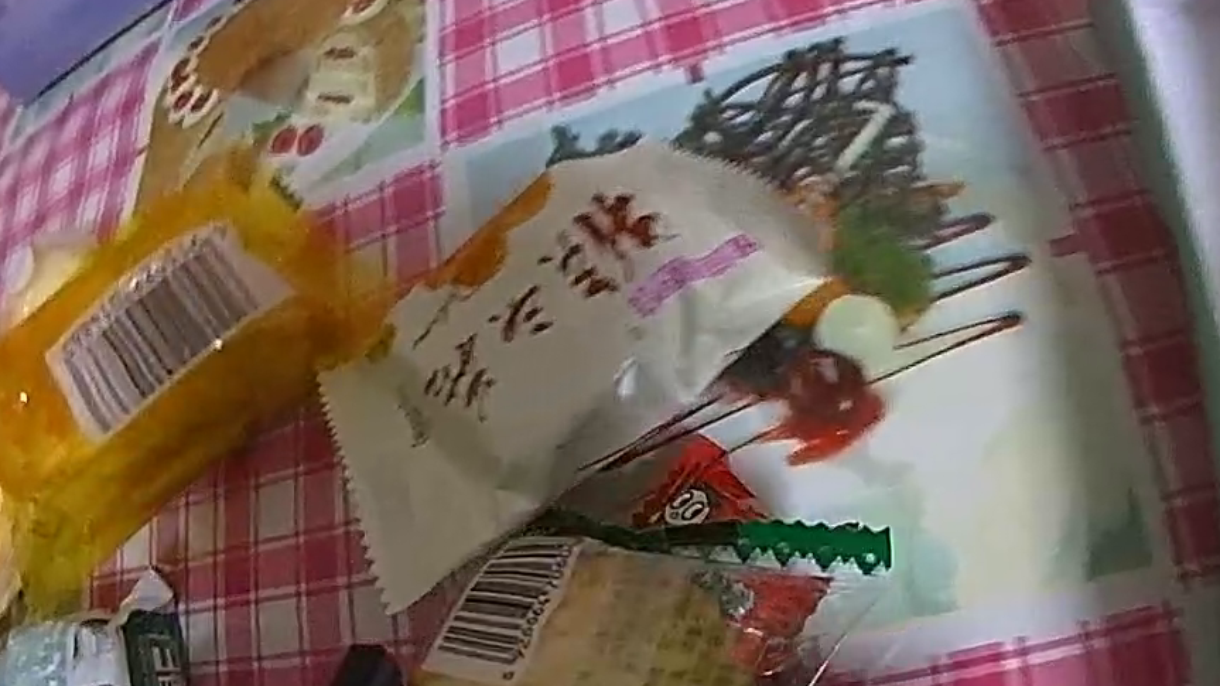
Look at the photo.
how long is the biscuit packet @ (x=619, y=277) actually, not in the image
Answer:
0.085 metres.
